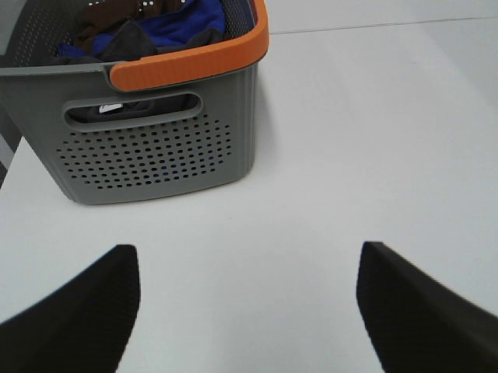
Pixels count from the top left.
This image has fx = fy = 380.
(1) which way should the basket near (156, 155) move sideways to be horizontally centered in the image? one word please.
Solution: Right
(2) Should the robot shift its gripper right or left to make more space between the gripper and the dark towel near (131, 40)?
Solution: Right
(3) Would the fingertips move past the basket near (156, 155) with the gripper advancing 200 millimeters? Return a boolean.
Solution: False
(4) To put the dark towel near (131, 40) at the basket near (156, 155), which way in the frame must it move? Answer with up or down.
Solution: Down
